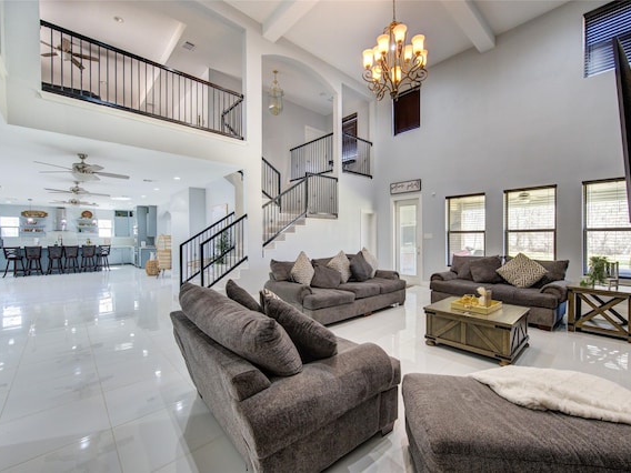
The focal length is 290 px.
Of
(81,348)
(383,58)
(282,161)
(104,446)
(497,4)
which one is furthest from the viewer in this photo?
(282,161)

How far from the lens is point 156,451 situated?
69.6 inches

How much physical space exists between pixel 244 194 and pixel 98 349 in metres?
3.31

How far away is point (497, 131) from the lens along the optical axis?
19.9ft

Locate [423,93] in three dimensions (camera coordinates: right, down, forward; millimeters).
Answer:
(2717, -3587, 7250)

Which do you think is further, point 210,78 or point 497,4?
point 210,78

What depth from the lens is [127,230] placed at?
13.6 metres

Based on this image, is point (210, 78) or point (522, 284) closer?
point (522, 284)

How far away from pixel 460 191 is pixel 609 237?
2558 millimetres

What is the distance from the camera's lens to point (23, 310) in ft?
16.8

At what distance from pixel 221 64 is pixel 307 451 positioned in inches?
316

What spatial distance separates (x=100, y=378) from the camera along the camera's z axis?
269 cm

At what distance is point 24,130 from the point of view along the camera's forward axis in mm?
3641

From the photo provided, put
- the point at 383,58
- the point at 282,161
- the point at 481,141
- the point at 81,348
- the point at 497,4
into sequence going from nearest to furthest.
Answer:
1. the point at 81,348
2. the point at 383,58
3. the point at 497,4
4. the point at 481,141
5. the point at 282,161

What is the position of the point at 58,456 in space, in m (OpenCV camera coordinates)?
(-1.55, 1.33, 1.72)

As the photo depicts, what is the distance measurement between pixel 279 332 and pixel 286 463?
601 millimetres

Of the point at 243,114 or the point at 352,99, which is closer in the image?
the point at 243,114

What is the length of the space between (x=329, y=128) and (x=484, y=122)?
5.23 meters

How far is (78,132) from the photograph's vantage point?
12.6 feet

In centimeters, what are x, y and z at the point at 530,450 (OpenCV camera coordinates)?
(85, 85, 115)

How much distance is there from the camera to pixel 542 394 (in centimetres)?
143

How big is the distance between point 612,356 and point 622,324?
1.21 m

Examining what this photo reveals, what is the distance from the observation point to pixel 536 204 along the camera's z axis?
5653 mm
